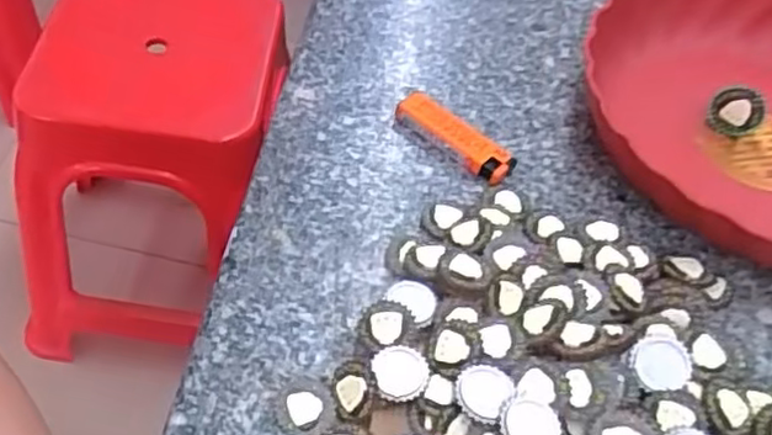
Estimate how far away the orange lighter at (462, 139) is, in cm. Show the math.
Edges: (400, 100), (507, 176)
Real size ≈ 8.2 cm
Size in pixels = √((507 - 400)² + (176 - 100)²) = 131 px
Focal length ≈ 780 px
Depth = focal length · real size / size in pixels = 780 · 8.2 / 131 = 48.8 cm
